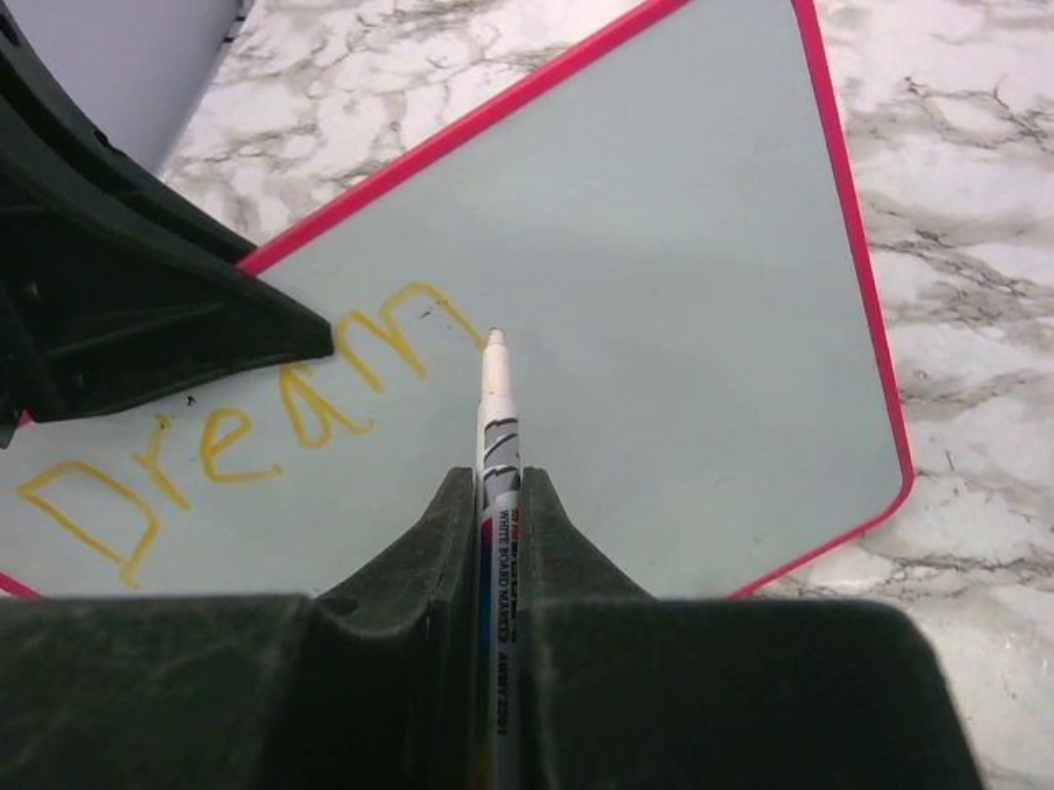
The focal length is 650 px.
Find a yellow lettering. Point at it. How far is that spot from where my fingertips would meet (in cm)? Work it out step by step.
Where the fingertips would meet: at (505, 484), depth: about 14.9 cm
Yellow lettering: at (27, 492), depth: about 22.5 cm
Forward = object depth - fingertip depth = 22.5 - 14.9 = 7.6 cm
Right of the fingertips: about -17.2 cm
Down from the fingertips: about 1.4 cm
Distance = sqrt(forward^2 + right^2 + down^2) = sqrt(7.6^2 + (-17.2)^2 + 1.4^2) = 18.9 cm
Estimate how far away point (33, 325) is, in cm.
16.8
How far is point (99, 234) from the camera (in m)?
0.162
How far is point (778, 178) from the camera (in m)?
0.222
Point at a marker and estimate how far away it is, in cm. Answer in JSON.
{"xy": [496, 427], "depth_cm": 15.1}
